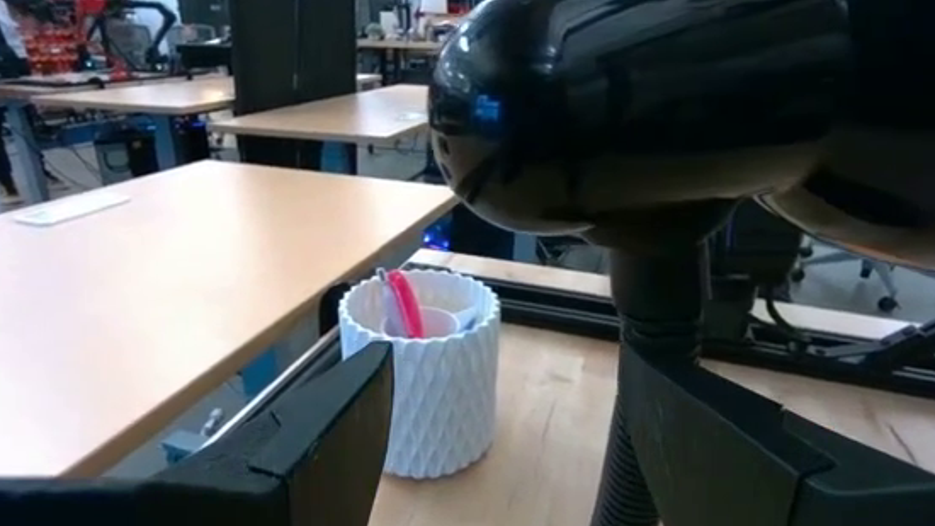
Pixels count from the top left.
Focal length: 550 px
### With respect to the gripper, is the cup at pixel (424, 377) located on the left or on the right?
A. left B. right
A

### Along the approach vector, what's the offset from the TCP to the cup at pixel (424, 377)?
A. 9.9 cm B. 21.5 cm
B

